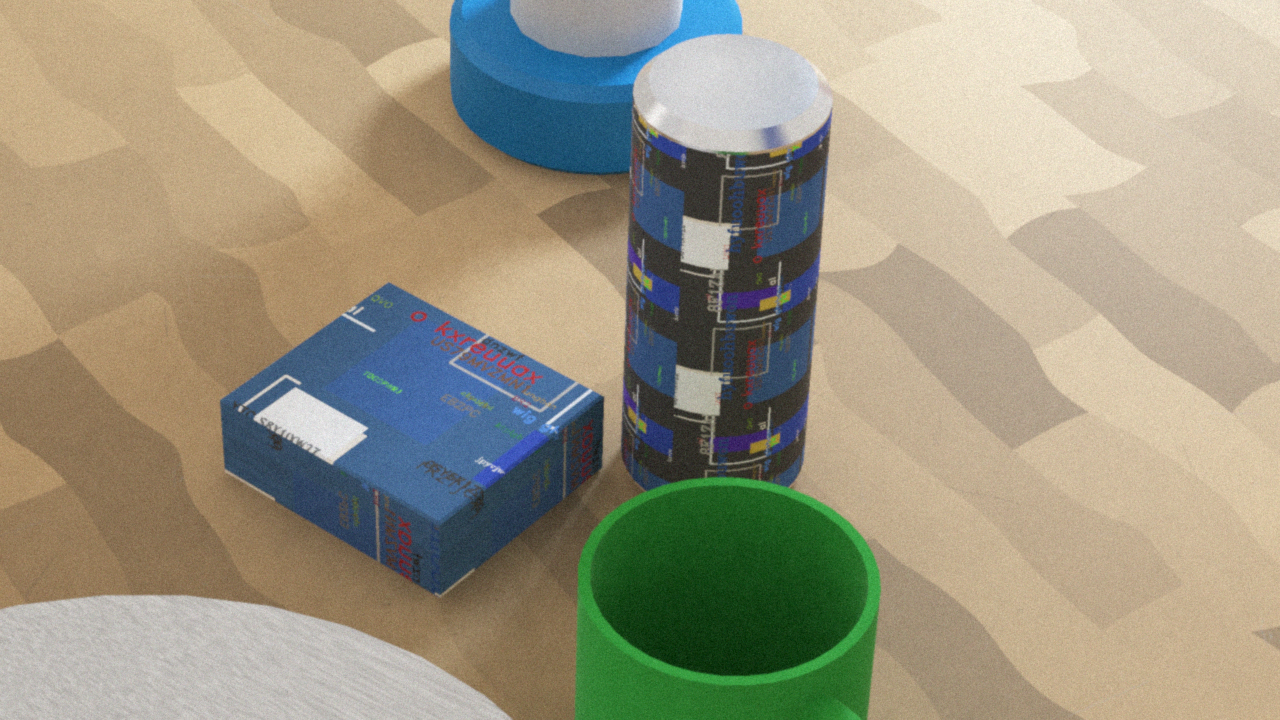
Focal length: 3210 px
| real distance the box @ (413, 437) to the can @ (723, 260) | 4.2 in |
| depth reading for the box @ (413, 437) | 35.2 in |
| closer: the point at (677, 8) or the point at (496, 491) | The point at (496, 491) |
